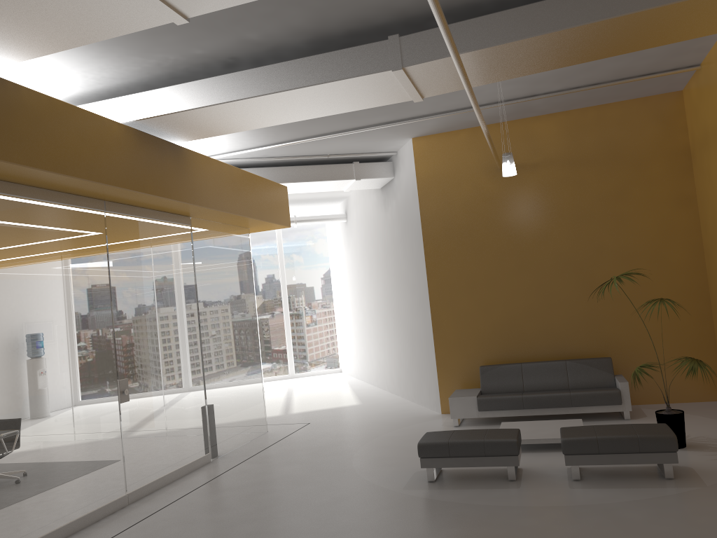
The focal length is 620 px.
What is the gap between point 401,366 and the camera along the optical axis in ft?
39.0

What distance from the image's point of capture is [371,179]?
37.1 ft

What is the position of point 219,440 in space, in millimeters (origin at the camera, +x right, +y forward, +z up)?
(-1900, 8489, -2340)

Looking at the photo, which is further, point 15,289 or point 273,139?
point 273,139

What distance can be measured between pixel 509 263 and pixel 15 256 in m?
6.81

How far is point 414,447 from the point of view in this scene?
25.9 ft

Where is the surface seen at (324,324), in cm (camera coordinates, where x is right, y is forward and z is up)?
(-97, 1778, -159)

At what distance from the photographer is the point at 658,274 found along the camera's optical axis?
29.7 ft

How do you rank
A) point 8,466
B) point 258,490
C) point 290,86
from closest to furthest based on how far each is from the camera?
1. point 8,466
2. point 290,86
3. point 258,490

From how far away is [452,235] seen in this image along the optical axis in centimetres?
996

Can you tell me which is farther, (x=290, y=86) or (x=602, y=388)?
(x=602, y=388)

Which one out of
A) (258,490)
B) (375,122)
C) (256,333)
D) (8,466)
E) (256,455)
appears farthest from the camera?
(256,333)

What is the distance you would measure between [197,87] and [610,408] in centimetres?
650

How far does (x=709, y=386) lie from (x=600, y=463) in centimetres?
407

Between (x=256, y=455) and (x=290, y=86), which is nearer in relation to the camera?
(x=290, y=86)

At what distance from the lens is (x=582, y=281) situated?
30.7 feet

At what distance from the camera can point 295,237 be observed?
17.8 metres

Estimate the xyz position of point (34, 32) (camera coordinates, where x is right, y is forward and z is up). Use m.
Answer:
(-2.39, 4.59, 1.75)

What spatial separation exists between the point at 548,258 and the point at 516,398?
7.53ft

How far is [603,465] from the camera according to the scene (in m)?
6.30

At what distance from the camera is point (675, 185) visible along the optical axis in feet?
29.7

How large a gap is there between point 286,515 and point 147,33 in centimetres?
458

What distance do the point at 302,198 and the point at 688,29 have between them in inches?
394
